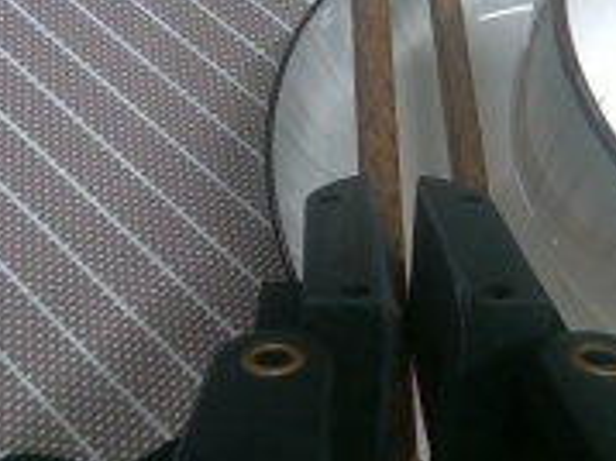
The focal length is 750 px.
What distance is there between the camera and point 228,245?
6.92 inches

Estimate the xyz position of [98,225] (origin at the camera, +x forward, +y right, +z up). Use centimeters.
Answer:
(17.5, -4.9, 0.1)

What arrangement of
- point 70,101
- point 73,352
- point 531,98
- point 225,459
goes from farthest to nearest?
point 70,101, point 73,352, point 531,98, point 225,459

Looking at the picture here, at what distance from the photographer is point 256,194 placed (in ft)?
0.602

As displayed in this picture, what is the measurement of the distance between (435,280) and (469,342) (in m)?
0.013

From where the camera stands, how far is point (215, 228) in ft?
0.583

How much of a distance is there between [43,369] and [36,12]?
0.103m

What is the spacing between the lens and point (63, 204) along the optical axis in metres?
0.177

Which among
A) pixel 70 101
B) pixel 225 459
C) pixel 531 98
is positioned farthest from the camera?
pixel 70 101

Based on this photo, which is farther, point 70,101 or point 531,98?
point 70,101

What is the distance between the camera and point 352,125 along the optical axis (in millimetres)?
181

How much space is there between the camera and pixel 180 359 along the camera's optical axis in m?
0.161

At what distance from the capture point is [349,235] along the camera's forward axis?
0.298ft

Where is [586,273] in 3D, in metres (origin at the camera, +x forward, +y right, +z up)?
(0.128, 0.048, -0.007)

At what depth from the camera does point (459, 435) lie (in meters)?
0.080

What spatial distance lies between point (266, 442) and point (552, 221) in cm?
8.7

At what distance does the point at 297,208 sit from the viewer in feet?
0.494

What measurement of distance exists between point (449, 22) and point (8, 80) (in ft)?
0.371

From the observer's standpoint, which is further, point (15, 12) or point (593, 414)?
point (15, 12)

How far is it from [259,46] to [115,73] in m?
0.040

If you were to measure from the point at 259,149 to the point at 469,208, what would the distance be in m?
0.101

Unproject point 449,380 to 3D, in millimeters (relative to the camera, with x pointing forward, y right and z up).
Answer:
(80, 15, -16)
